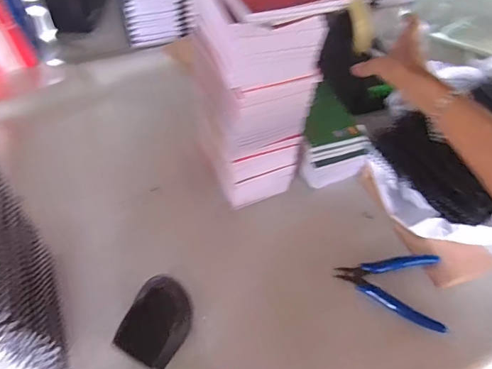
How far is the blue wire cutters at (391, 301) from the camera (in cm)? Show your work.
Endpoints: (334, 270), (446, 331)
Real size ~ 15.0 cm
Size in the image = sqrt((446 - 334)**2 + (331 - 270)**2) = 128 px
Focal length ~ 410 px
Distance from the camera = focal length * real size / size in the image = 410 * 15.0 / 128 = 48.0 cm
